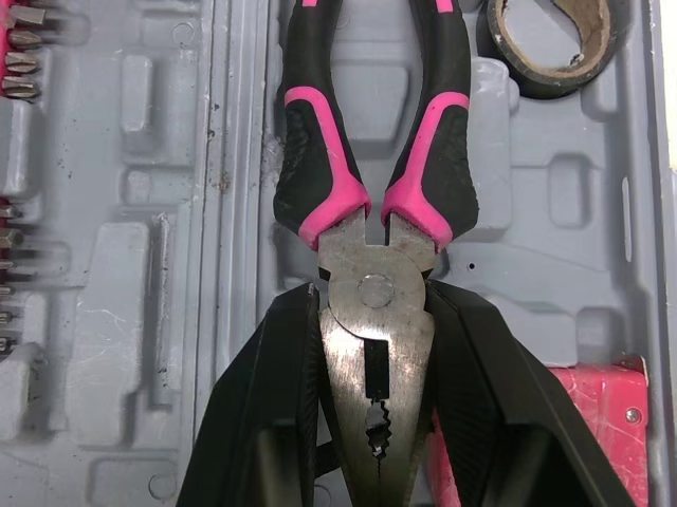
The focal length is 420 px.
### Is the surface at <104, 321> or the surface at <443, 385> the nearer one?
the surface at <443, 385>

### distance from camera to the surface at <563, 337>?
approximately 109 millimeters

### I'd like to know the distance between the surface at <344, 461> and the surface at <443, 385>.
approximately 24 millimeters

